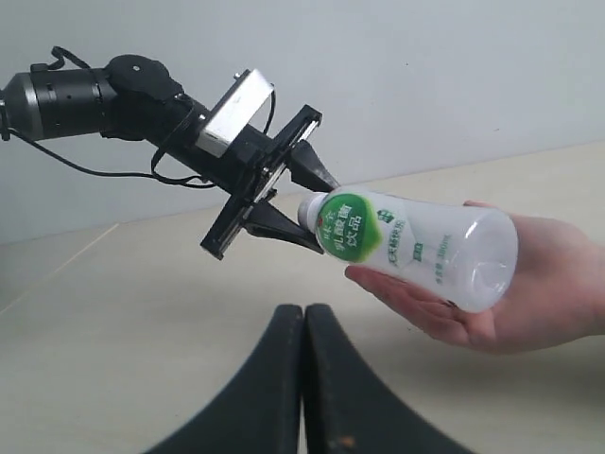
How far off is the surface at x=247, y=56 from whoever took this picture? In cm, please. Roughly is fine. I'd estimate 73 cm.
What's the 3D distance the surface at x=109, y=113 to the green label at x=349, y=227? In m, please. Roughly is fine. The distance is about 0.22 m.
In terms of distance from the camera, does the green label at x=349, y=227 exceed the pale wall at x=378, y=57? No
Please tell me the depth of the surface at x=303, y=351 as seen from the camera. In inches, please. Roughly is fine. Its depth is about 4 in.
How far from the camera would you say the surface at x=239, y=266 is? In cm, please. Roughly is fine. Approximately 67 cm.
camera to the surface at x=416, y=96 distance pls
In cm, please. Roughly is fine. Approximately 67 cm.
